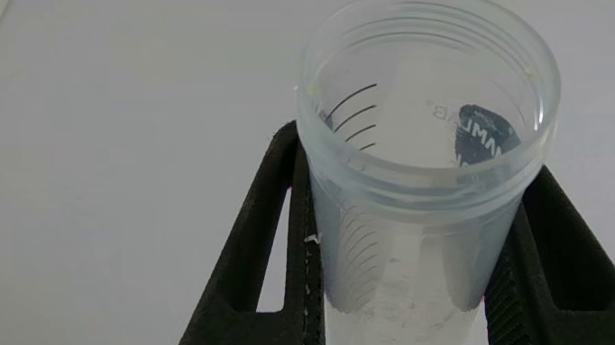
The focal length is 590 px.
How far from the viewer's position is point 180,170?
0.32m

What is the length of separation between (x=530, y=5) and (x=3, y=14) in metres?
0.30

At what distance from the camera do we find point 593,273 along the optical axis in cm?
11.5

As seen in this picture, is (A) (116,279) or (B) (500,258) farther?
(A) (116,279)

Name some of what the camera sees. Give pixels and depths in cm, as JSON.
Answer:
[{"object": "tube", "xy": [416, 222], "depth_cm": 11.5}]

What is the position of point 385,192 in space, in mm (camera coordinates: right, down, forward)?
(15, 4, 111)

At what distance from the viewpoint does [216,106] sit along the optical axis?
324mm

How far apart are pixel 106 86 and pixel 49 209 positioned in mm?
70

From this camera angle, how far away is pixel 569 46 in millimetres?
341

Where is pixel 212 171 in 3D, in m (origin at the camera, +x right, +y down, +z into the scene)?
(-0.050, -0.001, 0.317)

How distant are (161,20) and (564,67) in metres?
0.23

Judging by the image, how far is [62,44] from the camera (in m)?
0.32

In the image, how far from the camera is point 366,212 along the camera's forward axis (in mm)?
118

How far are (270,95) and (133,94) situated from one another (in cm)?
7.3

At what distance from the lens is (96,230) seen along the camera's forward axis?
306mm

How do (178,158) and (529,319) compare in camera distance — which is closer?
(529,319)

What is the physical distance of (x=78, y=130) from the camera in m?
0.31

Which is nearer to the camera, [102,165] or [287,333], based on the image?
[287,333]
